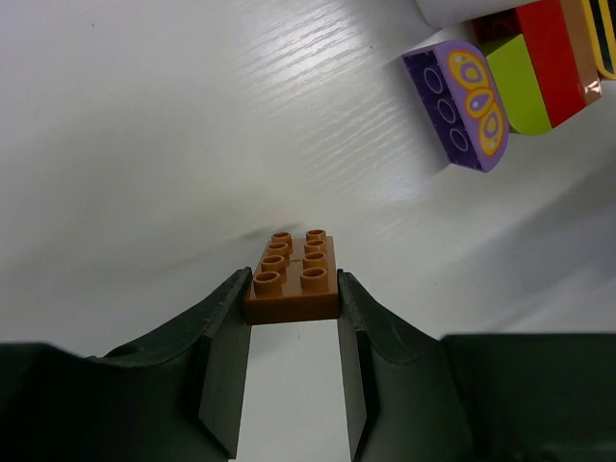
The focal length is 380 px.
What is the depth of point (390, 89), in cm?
18.5
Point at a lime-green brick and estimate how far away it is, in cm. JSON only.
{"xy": [520, 87], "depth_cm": 16.6}
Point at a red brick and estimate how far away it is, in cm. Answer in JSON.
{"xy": [549, 49], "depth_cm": 16.3}
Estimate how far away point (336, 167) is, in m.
0.192
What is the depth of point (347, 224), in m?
0.204
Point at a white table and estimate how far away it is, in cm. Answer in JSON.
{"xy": [145, 144], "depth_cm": 17.0}
